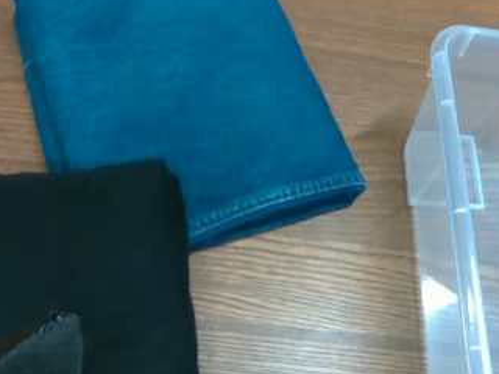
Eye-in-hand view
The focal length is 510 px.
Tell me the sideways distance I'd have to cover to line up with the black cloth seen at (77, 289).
152mm to the left or so.
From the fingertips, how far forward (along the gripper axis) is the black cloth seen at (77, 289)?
176mm from the fingertips.
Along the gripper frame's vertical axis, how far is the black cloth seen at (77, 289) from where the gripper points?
Go 136mm down.
